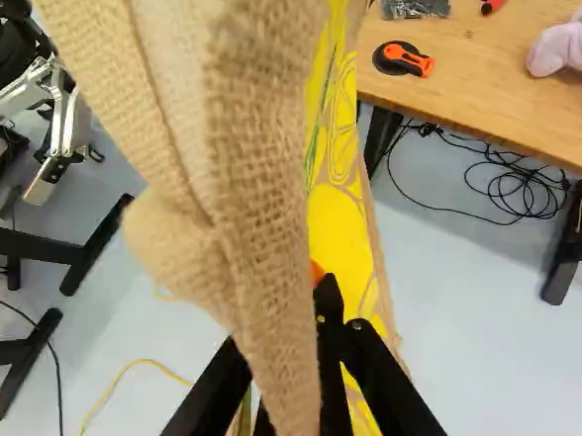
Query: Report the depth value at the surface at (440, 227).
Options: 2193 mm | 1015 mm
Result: 1015 mm
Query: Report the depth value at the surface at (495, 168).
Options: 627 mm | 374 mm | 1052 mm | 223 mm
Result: 1052 mm
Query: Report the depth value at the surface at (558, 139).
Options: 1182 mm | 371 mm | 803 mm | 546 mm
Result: 371 mm
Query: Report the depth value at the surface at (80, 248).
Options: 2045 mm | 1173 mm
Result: 1173 mm
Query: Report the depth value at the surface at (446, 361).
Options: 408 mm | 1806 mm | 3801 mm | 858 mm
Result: 858 mm
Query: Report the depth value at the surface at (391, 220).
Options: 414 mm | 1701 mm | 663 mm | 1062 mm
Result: 1062 mm
